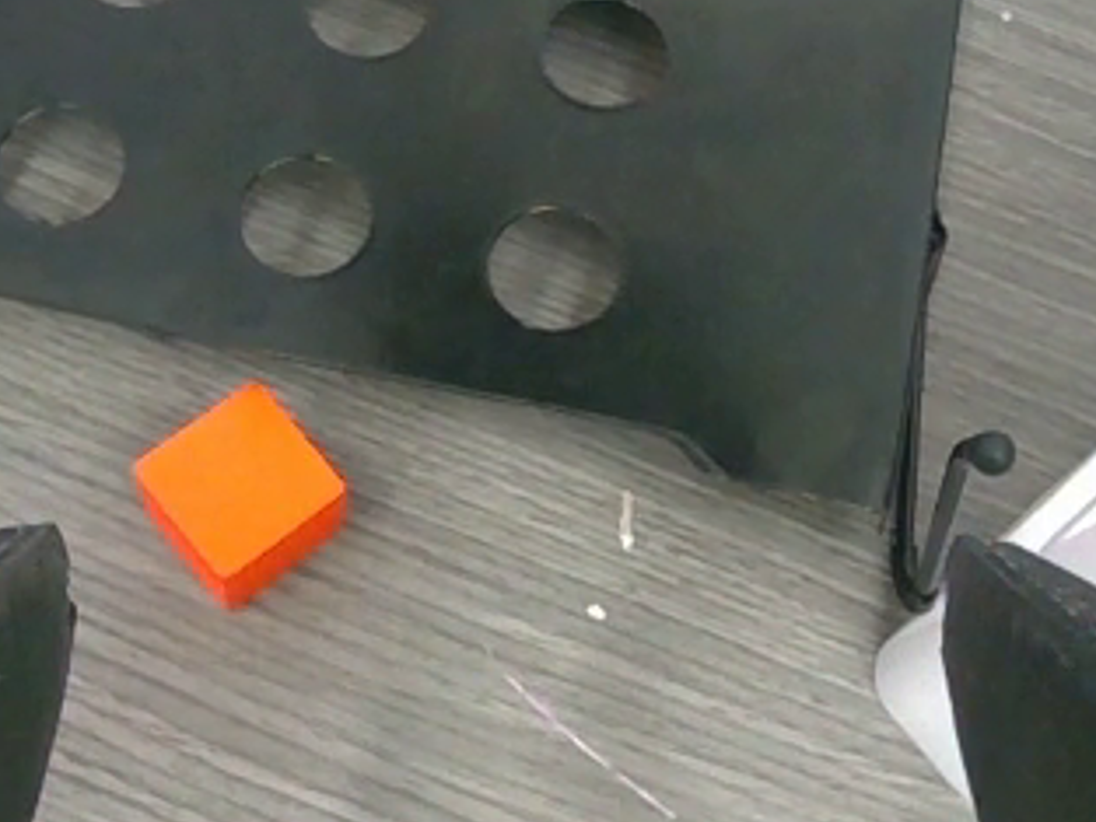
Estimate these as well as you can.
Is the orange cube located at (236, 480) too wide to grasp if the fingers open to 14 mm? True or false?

true

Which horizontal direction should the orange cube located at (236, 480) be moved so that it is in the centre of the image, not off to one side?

right

